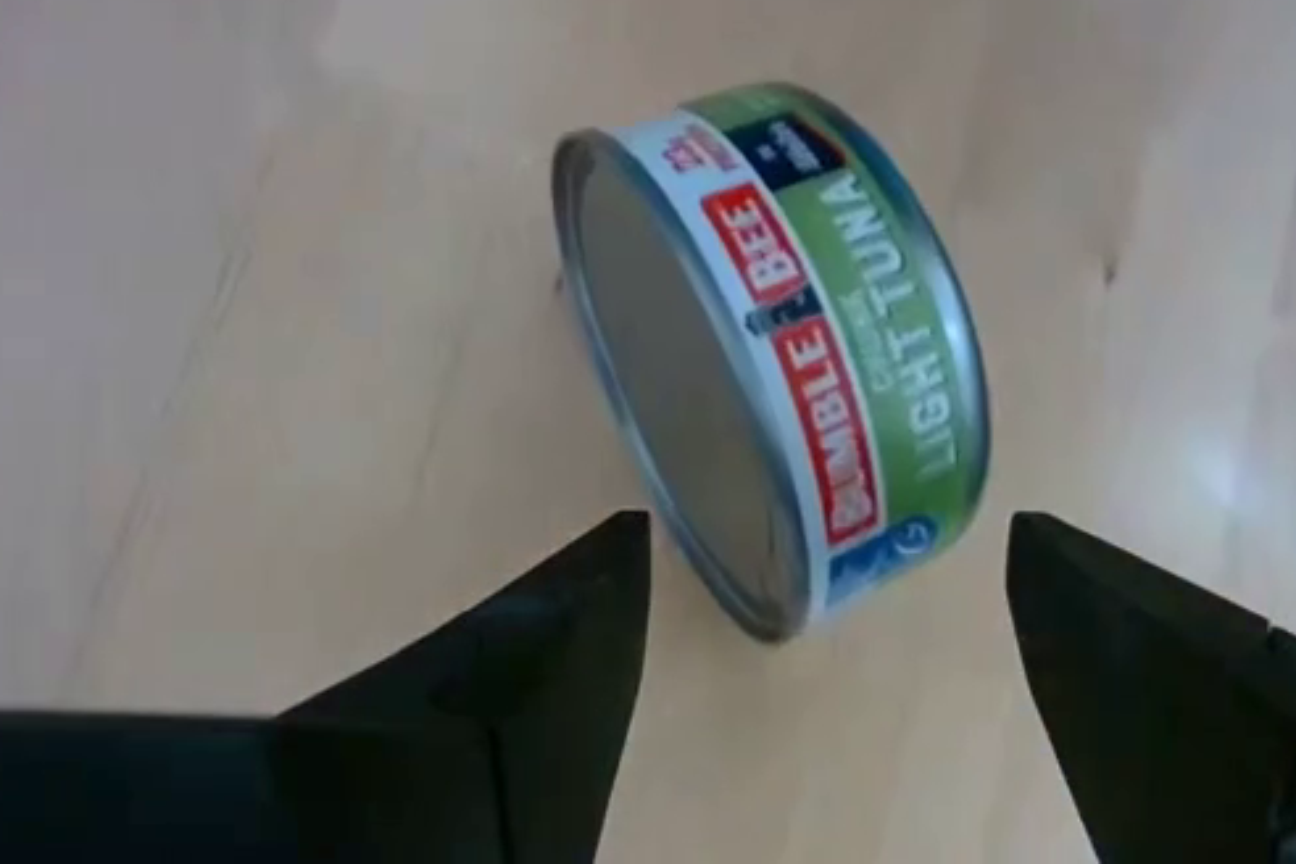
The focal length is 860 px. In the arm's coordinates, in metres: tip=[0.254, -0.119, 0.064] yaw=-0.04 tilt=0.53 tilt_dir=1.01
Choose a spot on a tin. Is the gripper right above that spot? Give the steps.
Tin: at (775, 314)
Spot straight below the gripper: (805, 546)
Offset right in the image: about -0.007 m
Offset up in the image: about 0.029 m
Image right, in the arm's axes = (cos(yaw), sin(yaw)) = (cos(-0.04), sin(-0.04)) = (0.999, -0.040)
Image up, in the arm's axes = (-sin(yaw), cos(yaw)) = (0.040, 0.999)
Move = offset right * image right + offset up * image up = -0.007 * (0.999, -0.040) + 0.029 * (0.040, 0.999) = (-0.006, 0.029) m
Target = tip + move = (0.254, -0.119) + (-0.006, 0.029) = (0.248, -0.090) m
Length of the move = sqrt((-0.006)^2 + 0.029^2) = 0.030 m
Lined up (within 0.02 m)? 0.030 >= 0.02, so no
